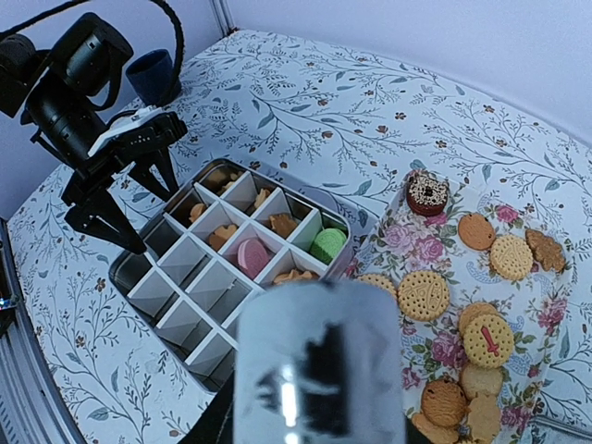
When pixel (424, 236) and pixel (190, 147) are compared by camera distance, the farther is pixel (190, 147).
